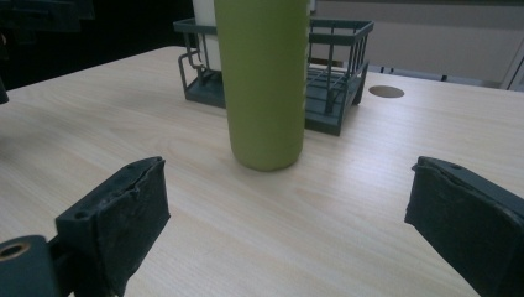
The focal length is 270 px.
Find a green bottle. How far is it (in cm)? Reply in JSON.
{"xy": [262, 26], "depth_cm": 18.2}
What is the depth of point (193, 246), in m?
0.183
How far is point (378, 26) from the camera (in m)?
1.405
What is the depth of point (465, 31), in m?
1.233
